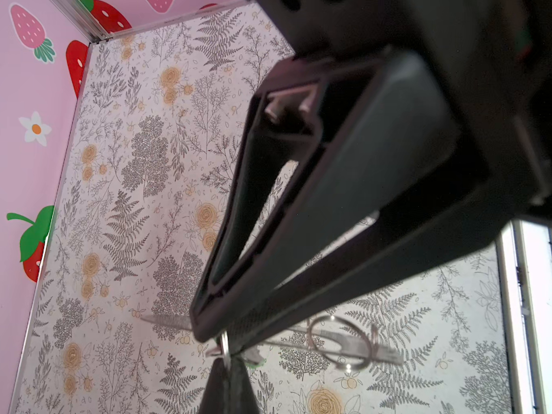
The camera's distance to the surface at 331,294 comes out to 75 millimeters.
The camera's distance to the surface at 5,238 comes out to 424 millimeters.
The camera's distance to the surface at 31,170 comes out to 474 millimeters.
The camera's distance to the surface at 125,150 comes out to 493 millimeters.
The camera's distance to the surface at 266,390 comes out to 354 millimeters.
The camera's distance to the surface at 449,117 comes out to 58 millimeters.
